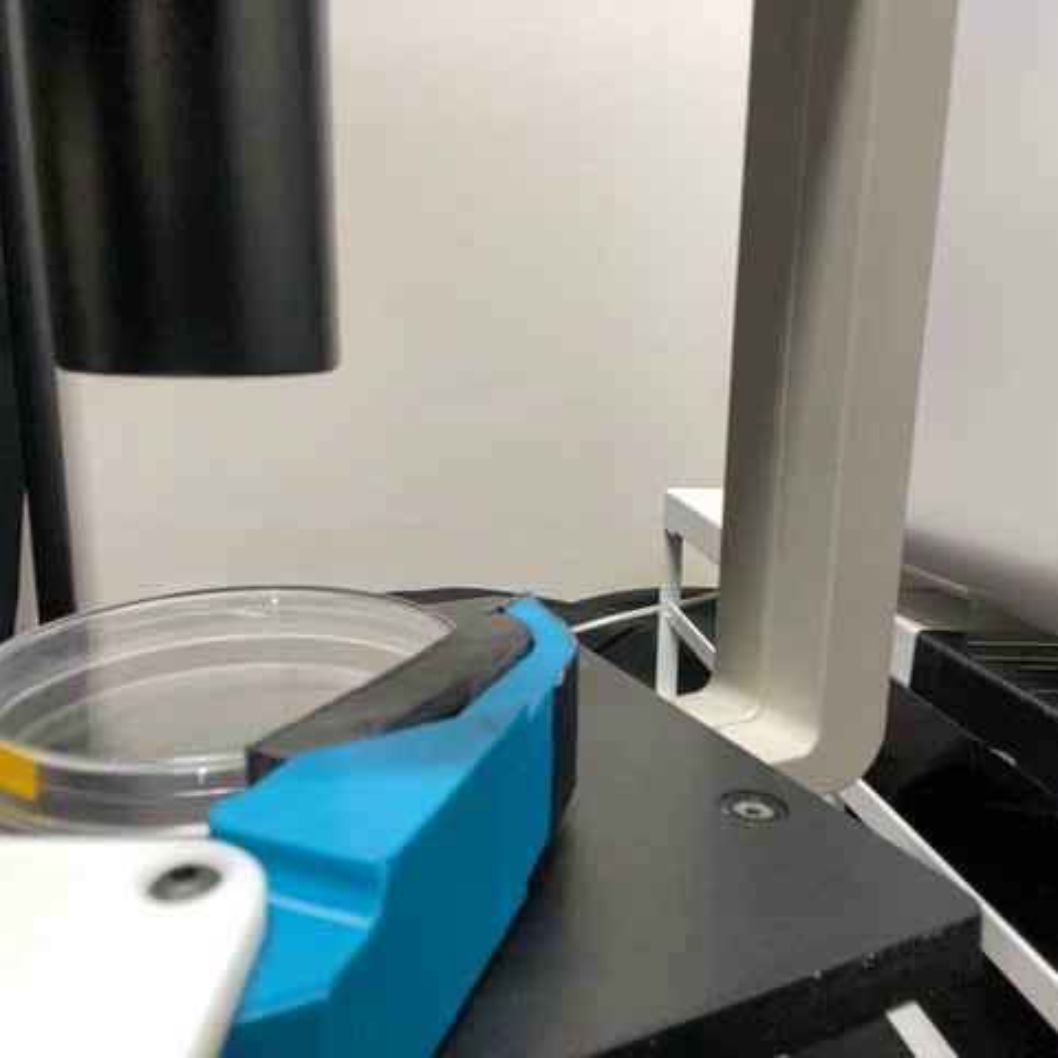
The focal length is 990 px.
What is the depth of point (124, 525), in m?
0.893
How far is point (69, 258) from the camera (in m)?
0.138
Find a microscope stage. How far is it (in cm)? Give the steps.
Pixel: (704, 904)
Edges: (548, 865), (920, 995)
Size in the image = √((920 - 548)² + (995 - 865)²) = 394 px
True size ≈ 5.8 cm
Distance from the camera = focal length · true size / size in the image = 990 · 5.8 / 394 = 14.6 cm
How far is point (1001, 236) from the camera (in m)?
0.304
